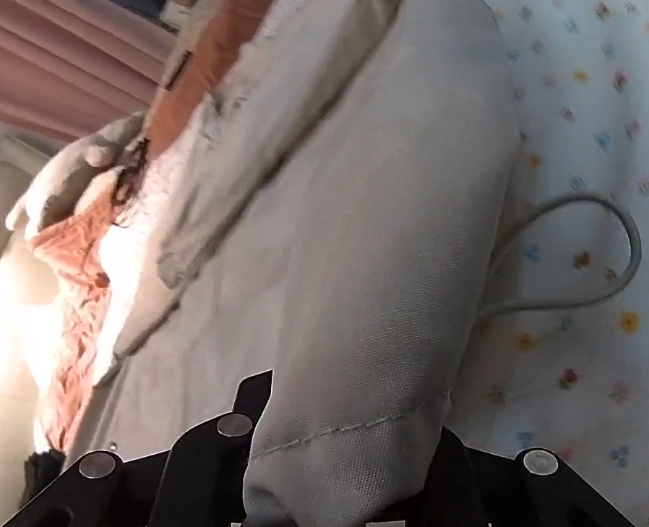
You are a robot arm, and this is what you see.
So which is further, the spot at (36, 283) or the spot at (381, 491)? The spot at (36, 283).
So which is further, the spot at (35, 278) or the spot at (405, 406)? The spot at (35, 278).
So which is further, the spot at (586, 229) or the spot at (590, 481)? The spot at (586, 229).
depth from camera for the spot at (75, 109) 161.3 cm.
How much is the distance from the spot at (590, 481) to the spot at (36, 283)? 167.0 cm.
